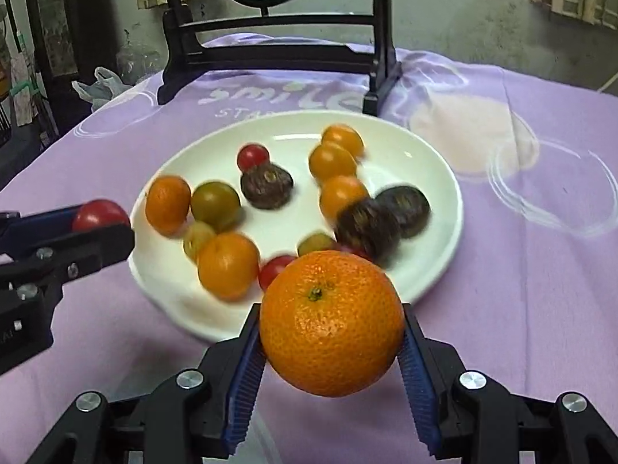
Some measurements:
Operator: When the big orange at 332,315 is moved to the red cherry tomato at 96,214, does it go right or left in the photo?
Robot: left
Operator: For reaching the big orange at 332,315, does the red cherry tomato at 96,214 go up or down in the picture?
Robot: down
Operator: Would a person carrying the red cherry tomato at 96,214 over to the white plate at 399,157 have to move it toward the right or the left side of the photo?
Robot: right
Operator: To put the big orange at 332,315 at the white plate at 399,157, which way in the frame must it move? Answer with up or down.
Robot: up
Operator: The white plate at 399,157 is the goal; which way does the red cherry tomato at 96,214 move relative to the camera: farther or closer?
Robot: farther
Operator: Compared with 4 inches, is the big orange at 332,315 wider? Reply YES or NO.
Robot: NO
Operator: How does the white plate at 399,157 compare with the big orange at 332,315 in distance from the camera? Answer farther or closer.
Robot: farther
